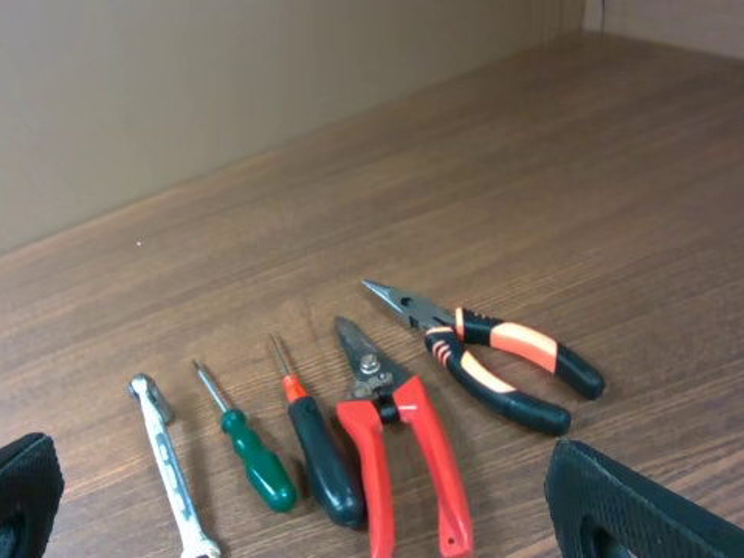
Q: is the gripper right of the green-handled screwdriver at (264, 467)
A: Yes.
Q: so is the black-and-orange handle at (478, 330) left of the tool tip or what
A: No.
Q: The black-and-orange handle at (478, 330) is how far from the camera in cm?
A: 29.8 cm.
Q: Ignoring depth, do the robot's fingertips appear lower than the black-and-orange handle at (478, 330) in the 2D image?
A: Yes.
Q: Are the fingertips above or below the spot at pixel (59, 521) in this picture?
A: Above.
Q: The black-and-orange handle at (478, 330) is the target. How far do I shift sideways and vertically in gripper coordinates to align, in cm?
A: 10.3 cm right / 8.1 cm down.
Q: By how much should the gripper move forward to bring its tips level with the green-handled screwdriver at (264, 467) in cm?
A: 12.5 cm.
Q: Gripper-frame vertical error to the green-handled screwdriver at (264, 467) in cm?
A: 12.7 cm down.
